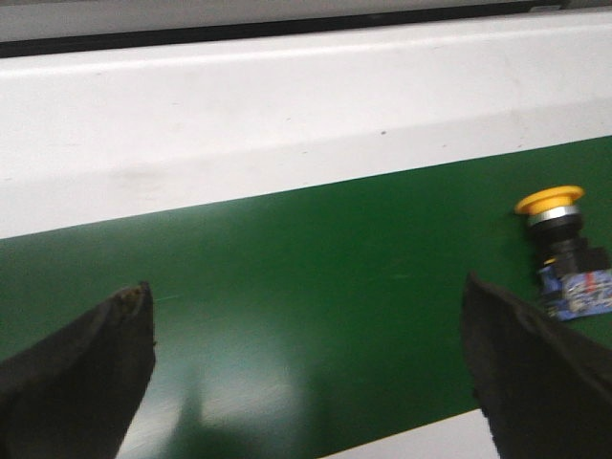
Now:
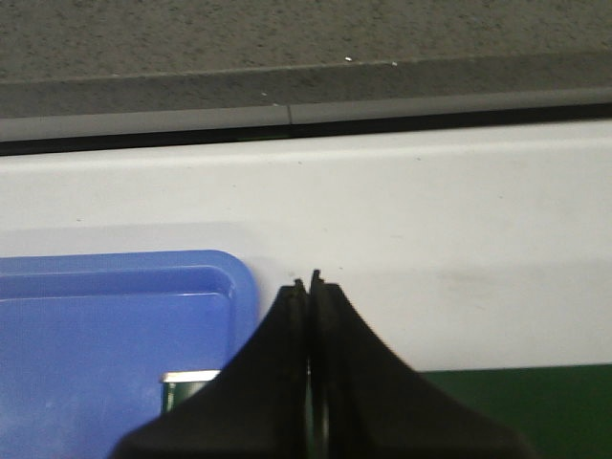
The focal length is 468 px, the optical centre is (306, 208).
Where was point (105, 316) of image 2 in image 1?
out of view
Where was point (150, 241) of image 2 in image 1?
out of view
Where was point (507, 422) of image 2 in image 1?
[119, 265]
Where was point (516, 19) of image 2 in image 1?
out of view
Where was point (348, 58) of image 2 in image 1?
out of view
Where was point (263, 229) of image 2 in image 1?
out of view
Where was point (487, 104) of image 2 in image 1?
[155, 20]
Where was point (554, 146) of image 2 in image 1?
[224, 60]
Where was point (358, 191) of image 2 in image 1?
[33, 107]
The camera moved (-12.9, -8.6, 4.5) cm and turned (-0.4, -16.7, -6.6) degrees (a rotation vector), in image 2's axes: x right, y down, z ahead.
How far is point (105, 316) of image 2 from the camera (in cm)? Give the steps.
In image 1: out of view, so can't triangulate
Depth by eye ~ 34.1 cm
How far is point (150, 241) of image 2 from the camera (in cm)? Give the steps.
In image 1: out of view, so can't triangulate
Depth by eye ~ 36.3 cm
